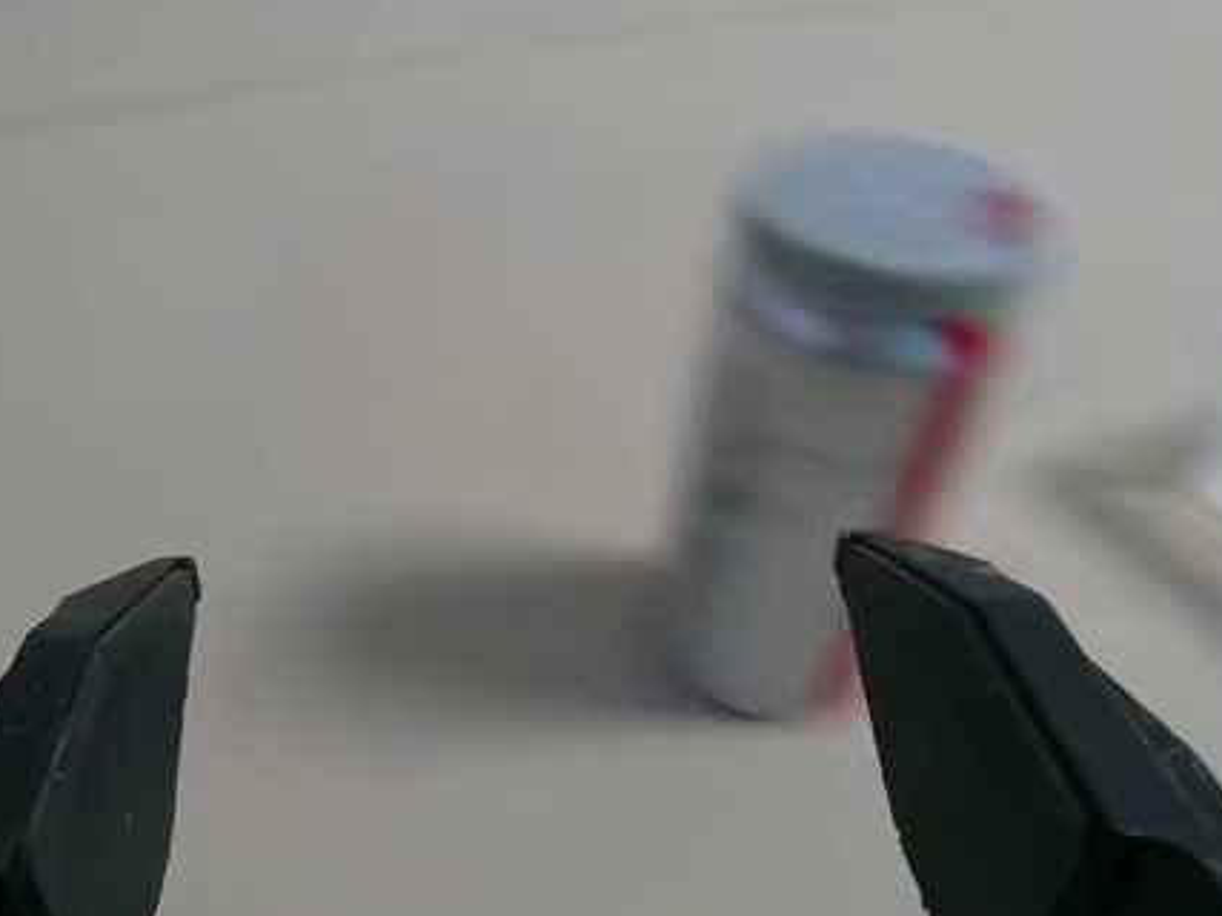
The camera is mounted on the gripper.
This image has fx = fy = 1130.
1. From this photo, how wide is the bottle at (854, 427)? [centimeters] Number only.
4.5
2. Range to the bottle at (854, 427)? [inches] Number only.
7.3
